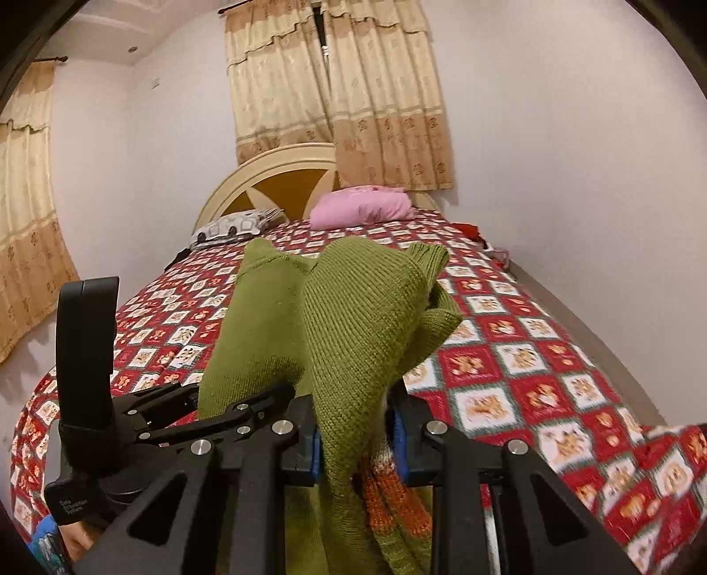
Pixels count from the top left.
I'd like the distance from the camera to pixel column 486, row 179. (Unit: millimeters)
1687 mm.
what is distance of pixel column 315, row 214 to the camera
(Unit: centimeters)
136.3 cm.
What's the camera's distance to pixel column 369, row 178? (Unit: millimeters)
1666 mm.
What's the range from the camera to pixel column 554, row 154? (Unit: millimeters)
1040 mm.
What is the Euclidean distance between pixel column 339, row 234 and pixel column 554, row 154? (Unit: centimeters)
131.6 cm.
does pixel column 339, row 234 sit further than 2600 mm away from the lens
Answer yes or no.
No.
